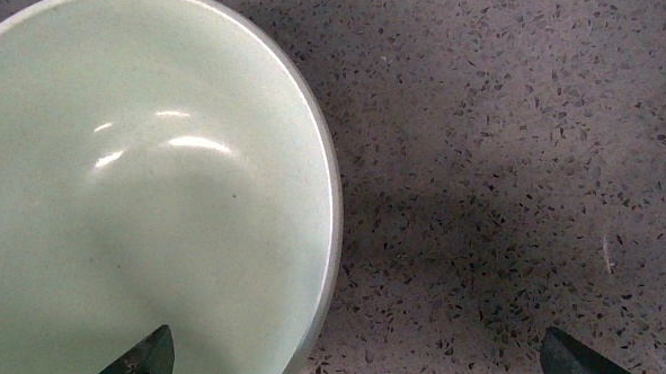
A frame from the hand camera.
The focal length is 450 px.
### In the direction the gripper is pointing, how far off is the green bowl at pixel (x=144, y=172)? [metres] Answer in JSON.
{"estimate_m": 0.084}

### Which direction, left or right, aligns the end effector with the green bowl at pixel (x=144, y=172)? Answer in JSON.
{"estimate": "left"}

